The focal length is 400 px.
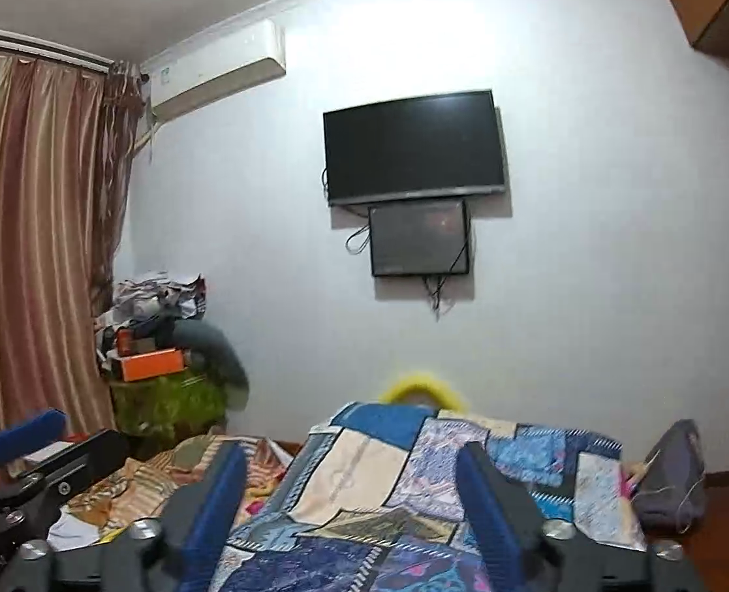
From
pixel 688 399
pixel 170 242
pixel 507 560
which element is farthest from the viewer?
pixel 170 242

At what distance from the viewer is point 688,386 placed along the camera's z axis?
4.186 ft

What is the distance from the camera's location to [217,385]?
1.903 m

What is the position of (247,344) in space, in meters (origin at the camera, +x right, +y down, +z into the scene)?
(-0.580, 0.233, 1.940)

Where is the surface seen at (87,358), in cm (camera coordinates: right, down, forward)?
(-136.8, 26.5, 164.3)

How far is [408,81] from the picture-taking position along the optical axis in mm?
1604

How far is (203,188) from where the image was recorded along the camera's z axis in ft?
6.507

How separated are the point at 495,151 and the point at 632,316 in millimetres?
845

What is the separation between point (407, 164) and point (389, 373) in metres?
0.884

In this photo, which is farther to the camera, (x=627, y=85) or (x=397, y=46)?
(x=397, y=46)

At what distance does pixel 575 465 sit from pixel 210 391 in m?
1.649

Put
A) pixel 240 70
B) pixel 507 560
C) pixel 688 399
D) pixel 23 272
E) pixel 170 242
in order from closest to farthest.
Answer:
pixel 507 560 → pixel 688 399 → pixel 23 272 → pixel 240 70 → pixel 170 242

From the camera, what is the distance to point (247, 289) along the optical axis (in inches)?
75.62

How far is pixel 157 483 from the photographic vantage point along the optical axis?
94.7 cm

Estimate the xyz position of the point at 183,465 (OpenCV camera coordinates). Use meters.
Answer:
(-0.599, 0.545, 1.152)

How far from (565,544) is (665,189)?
177.1cm

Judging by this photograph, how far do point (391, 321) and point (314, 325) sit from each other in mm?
360

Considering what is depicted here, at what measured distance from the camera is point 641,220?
52.19 inches

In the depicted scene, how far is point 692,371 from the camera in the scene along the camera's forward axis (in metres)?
1.267

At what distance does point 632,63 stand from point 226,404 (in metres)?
2.598

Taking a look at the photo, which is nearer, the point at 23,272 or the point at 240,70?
the point at 23,272

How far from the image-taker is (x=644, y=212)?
1319mm

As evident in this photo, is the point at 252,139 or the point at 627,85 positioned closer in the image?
the point at 627,85
